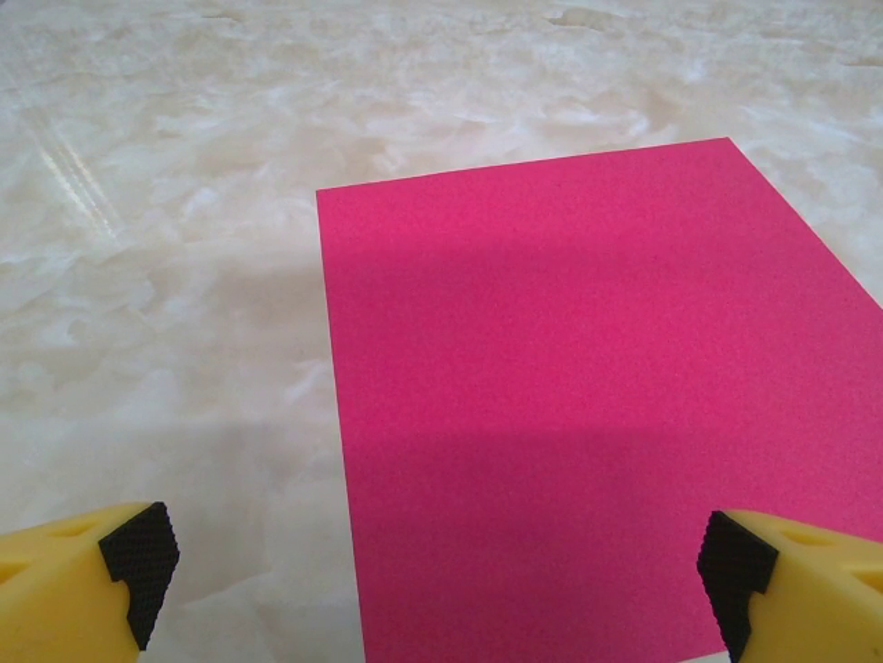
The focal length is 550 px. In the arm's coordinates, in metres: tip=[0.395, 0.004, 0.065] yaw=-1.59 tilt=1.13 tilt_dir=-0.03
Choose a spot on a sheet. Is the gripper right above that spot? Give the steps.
Sheet: pixel (593, 415)
Going straight down, the gripper lands at: (432, 605)
Gap right in the picture: about 0.049 m
Gap up in the picture: about 0.054 m
Picture right, in the arm's axes = (cos(yaw), sin(yaw)) = (cos(-1.59), sin(-1.59)) = (-0.019, -1.000)
Picture up, in the arm's axes = (-sin(yaw), cos(yaw)) = (1.000, -0.019)
Move = gap right * picture right + gap up * picture up = 0.049 * (-0.019, -1.000) + 0.054 * (1.000, -0.019) = (0.053, -0.050) m
New position = tip + move = (0.395, 0.004) + (0.053, -0.050) = (0.448, -0.046) m
Length of the move = sqrt(0.053^2 + (-0.050)^2) = 0.073 m
Lined up (within 0.02 m)? 0.073 >= 0.02, so no
